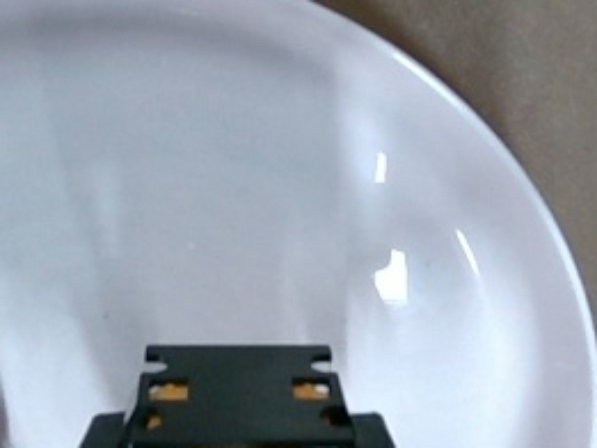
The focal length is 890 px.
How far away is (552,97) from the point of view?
6.48 inches

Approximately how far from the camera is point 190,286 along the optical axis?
173 millimetres

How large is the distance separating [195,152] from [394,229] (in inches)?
1.57

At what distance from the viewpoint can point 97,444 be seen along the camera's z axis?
0.492 feet

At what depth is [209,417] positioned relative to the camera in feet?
0.464

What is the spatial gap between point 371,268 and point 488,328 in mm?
26

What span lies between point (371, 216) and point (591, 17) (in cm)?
5.4

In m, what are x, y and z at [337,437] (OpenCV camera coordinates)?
(0.006, 0.033, 0.140)

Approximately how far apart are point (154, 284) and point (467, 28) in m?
0.076

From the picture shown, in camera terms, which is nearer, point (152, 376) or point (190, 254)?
point (152, 376)

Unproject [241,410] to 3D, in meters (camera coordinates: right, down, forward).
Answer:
(-0.009, 0.029, 0.144)

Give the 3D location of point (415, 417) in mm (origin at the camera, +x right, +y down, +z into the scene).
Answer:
(23, 39, 183)

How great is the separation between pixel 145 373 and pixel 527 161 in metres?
0.081

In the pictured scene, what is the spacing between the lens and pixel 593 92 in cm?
16.4

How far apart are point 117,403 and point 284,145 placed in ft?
0.212

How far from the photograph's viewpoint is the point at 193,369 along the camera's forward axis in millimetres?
153

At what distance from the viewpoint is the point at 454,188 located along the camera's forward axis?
16.1 centimetres

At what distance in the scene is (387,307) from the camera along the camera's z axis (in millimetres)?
174

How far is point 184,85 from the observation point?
0.155 meters

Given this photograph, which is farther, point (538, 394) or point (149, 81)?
point (538, 394)
